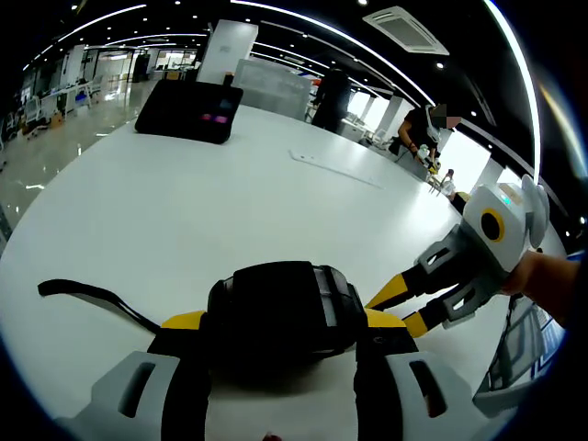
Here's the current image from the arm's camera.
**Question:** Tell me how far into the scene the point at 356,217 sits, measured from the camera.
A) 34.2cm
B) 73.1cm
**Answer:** A) 34.2cm

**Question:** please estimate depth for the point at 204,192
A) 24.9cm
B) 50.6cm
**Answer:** A) 24.9cm

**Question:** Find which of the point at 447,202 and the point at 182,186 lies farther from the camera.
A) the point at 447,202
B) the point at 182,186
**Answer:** A) the point at 447,202

